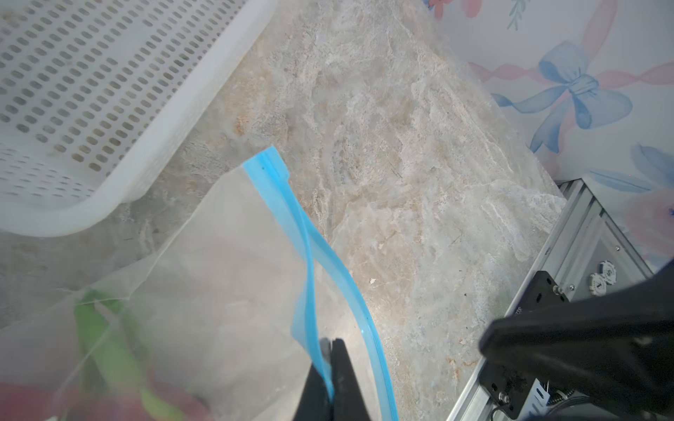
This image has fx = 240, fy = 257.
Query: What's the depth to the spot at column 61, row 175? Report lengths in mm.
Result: 201 mm
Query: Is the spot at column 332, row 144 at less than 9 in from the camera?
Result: No
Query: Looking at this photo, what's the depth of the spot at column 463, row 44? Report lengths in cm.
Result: 44 cm
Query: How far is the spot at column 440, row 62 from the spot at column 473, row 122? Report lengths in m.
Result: 0.11 m
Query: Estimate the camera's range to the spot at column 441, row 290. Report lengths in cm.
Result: 32 cm
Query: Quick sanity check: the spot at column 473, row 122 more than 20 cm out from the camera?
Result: Yes
